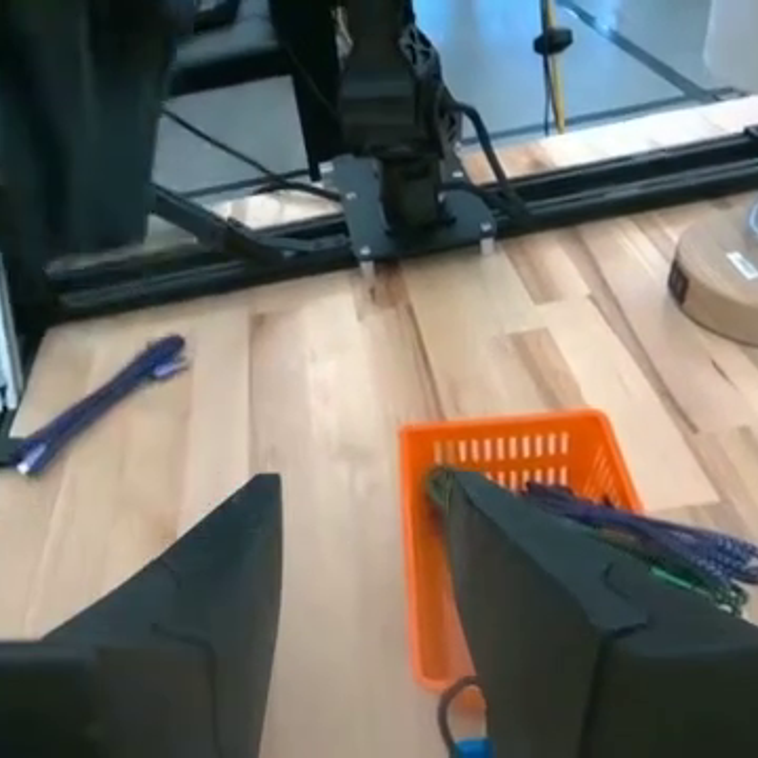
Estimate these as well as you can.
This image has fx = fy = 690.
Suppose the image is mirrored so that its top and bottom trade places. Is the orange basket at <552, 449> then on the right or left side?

right

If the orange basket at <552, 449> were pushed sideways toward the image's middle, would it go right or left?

left

